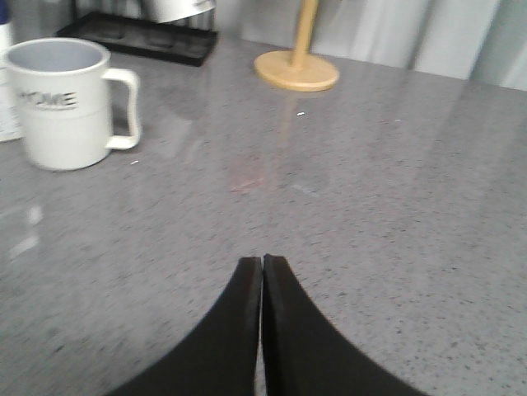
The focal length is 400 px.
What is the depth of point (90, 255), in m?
0.30
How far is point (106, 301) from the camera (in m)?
0.28
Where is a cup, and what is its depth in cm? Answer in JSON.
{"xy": [59, 76], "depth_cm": 32.9}
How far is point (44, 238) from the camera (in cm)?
31.2
